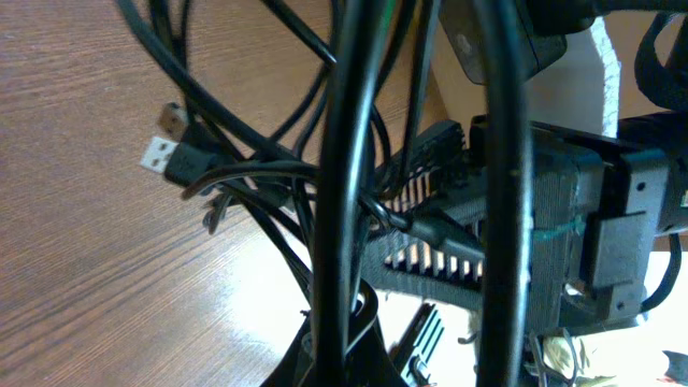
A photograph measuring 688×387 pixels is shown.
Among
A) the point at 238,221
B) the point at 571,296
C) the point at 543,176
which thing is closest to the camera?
the point at 543,176

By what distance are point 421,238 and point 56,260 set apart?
0.940 feet

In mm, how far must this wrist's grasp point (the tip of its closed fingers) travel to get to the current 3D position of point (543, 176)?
77

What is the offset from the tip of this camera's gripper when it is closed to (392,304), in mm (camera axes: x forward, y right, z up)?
(472, 79, -146)

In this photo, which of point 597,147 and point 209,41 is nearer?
point 597,147

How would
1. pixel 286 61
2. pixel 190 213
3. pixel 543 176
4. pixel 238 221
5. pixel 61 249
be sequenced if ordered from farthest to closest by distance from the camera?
1. pixel 286 61
2. pixel 238 221
3. pixel 190 213
4. pixel 61 249
5. pixel 543 176

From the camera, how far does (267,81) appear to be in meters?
0.439

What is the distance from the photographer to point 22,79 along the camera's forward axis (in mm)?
264

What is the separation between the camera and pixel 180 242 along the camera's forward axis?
1.094 feet

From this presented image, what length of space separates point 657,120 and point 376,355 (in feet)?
0.552

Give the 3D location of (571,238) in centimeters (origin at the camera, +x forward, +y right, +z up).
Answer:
(12.1, 7.9, -1.5)

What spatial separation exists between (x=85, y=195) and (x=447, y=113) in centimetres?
71.6

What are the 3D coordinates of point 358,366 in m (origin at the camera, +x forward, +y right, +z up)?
(0.062, 0.002, -0.030)

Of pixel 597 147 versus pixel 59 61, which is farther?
pixel 59 61

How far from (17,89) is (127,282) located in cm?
17.0

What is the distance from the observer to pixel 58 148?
10.80 inches

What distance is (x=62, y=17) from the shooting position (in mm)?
289

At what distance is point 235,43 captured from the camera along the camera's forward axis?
412 millimetres

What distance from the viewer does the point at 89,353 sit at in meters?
0.271

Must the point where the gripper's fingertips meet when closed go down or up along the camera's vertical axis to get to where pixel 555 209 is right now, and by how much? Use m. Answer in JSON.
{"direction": "up", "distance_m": 0.029}

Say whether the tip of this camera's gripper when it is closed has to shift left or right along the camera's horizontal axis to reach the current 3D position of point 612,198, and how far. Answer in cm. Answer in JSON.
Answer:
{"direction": "right", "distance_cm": 9.4}

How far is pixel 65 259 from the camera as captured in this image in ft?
0.878

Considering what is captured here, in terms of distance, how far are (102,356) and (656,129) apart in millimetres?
386

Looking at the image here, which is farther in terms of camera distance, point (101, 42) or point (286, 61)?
point (286, 61)

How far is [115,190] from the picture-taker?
0.300 m

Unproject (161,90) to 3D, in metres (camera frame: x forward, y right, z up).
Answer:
(0.341, -0.180, 0.101)

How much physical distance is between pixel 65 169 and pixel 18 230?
54 millimetres
